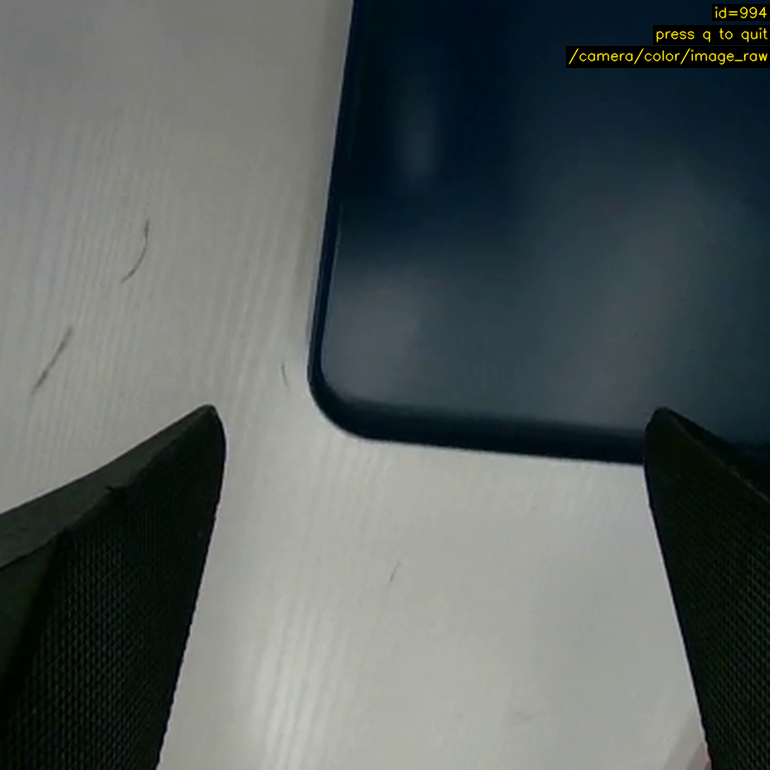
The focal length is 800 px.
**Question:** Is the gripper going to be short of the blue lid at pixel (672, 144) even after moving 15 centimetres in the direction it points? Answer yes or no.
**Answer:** no

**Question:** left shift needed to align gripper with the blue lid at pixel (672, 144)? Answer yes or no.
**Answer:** no

